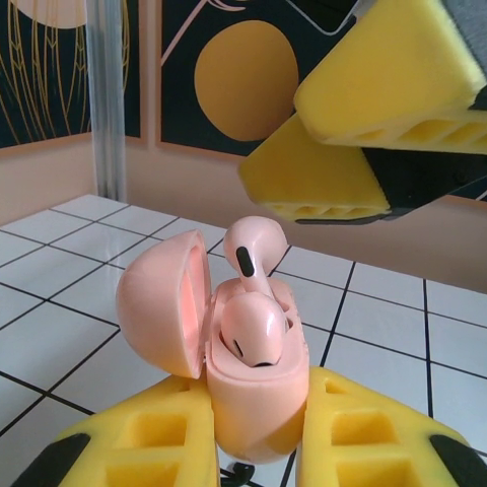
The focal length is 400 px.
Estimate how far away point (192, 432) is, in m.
0.064
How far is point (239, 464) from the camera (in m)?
0.280
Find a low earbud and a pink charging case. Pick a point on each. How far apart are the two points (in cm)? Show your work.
Low earbud: pixel (251, 330), depth ~ 7.4 cm
Pink charging case: pixel (254, 401), depth ~ 7.0 cm
Difference in the image plane ~ 1.2 cm
Depth difference = 7.4 - 7.0 = 0.4 cm
Straight-line distance = sqrt(difference in the image plane**2 + depth difference**2) = sqrt(1.2**2 + 0.4**2) = 1.3 cm
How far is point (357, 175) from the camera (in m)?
0.156
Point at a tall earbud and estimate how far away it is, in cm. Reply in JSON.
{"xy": [254, 254], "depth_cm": 9.6}
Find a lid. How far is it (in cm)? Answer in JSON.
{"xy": [162, 299], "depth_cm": 7.0}
